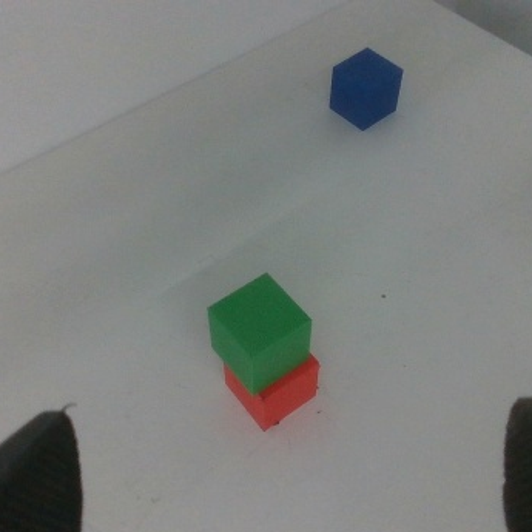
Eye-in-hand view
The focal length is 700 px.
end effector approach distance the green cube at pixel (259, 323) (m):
0.304
